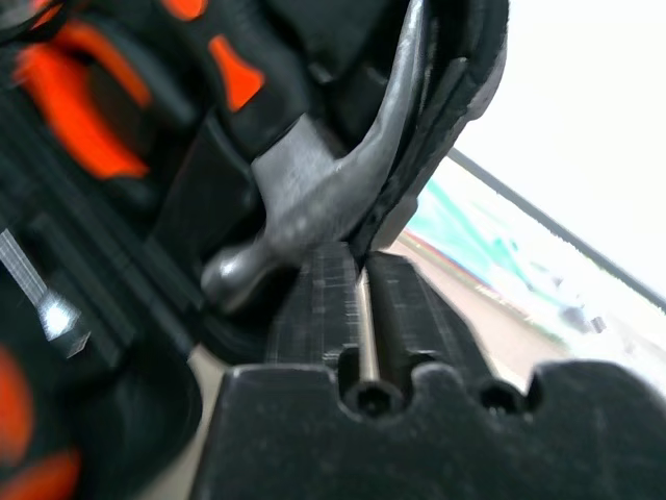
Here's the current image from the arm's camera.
If you measured from the camera, how much farther would the point at (106, 170) be than the hammer at (312, 198) in cm? Answer: 3.0
If you measured from the camera, how much farther would the point at (32, 40) be than the point at (240, 27) in cm? Answer: 2.7
If you measured from the camera, how much farther would the point at (181, 117) be than the point at (54, 402) in cm? Answer: 3.4
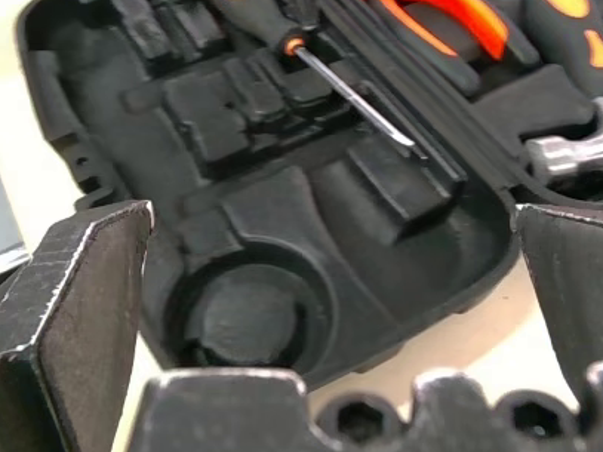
If you measured from the camera, how much farther would the point at (372, 233) be than the point at (89, 311) in cm? Answer: 16.1
If you measured from the camera, how much farther would the point at (30, 160) be than the point at (331, 350) in cm? Answer: 7.0
If you measured from the camera, how much farther would the point at (184, 6) be than the point at (117, 369) in cm? Answer: 22.4
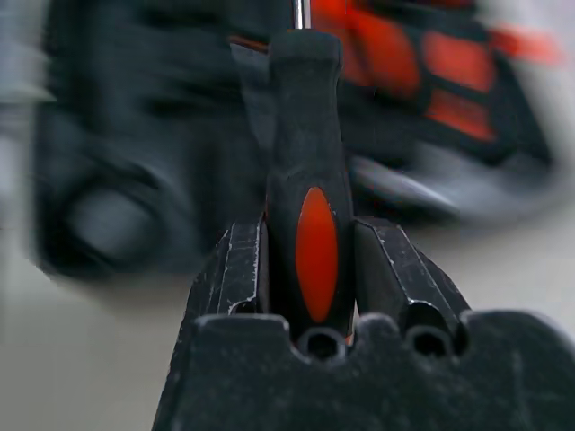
If you measured from the camera, how much farther would the point at (229, 177) be than the point at (459, 315) in cm? Answer: 12.4
If you measured from the camera, how much farther would the point at (98, 259) be than the black-and-orange screwdriver handle at (310, 224) in cm? Answer: 6.6
If you measured from the camera, how much farther would the point at (286, 49) be than the point at (555, 371) in cm? Answer: 5.8
